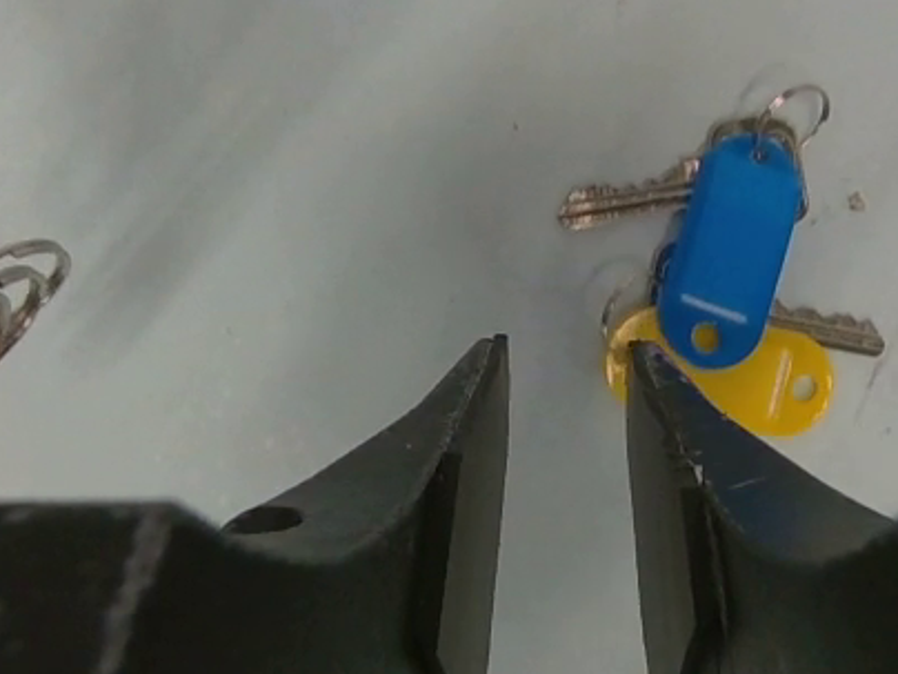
Question: For my lab report, what is the width of the blue-headed key at pixel 747,203? Report lengths in cm. Just the number.
Answer: 2.3

Question: Work out how far the yellow key at pixel 776,392 is from the blue-headed key at pixel 747,203. Report lengths in cm. Just the number.
Answer: 3.9

Question: Actual length of the blue-headed key at pixel 747,203, please. Report lengths in cm. Just the number.
Answer: 4.9

